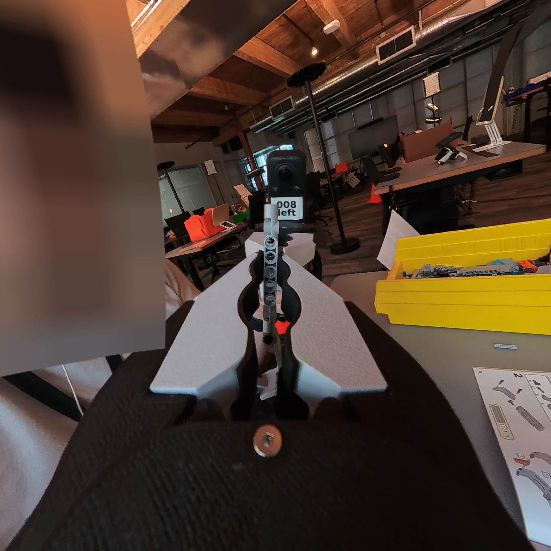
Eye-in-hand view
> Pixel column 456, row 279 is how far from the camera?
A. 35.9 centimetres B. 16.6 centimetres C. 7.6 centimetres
A
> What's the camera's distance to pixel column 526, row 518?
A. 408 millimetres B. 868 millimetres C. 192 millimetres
C
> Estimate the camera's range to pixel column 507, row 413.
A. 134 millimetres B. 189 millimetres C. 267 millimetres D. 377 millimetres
C
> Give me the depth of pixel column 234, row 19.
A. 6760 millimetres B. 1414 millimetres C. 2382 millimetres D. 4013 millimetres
C
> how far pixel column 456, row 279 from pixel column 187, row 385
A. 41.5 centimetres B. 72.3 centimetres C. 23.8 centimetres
A
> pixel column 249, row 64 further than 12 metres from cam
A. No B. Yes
A
